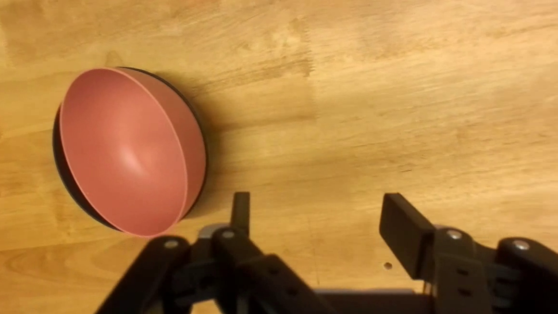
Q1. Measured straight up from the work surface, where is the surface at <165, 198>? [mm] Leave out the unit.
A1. 26

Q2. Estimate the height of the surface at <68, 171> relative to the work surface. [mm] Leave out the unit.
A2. 60

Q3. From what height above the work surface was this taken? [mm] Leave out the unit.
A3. 384

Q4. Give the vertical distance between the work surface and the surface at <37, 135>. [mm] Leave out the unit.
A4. 0

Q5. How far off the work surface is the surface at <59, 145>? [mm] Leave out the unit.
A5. 64

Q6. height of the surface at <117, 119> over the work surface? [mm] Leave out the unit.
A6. 18

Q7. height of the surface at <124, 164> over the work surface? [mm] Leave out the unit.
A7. 18

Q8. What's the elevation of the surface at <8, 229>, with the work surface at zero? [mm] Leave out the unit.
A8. 0

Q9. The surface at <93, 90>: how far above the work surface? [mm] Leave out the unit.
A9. 55

